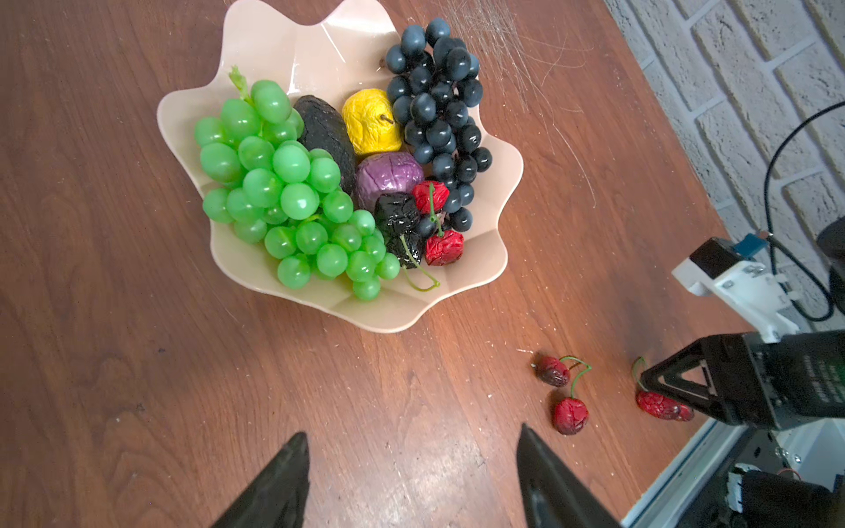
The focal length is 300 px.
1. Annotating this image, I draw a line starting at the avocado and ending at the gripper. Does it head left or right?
Right
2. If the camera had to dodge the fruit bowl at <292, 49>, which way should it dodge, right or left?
Right
